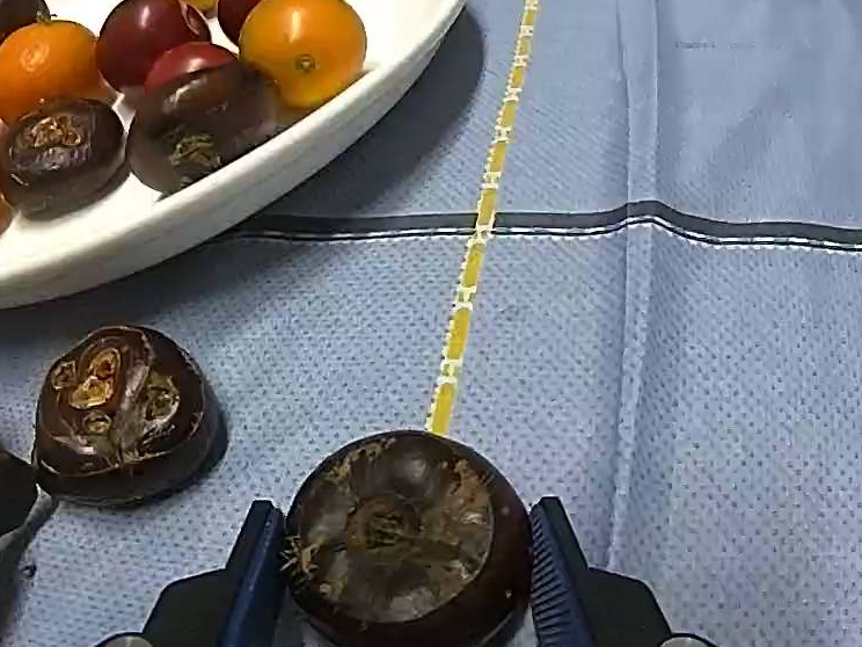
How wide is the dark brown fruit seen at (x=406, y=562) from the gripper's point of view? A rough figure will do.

4 cm

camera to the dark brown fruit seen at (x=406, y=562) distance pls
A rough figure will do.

11 cm

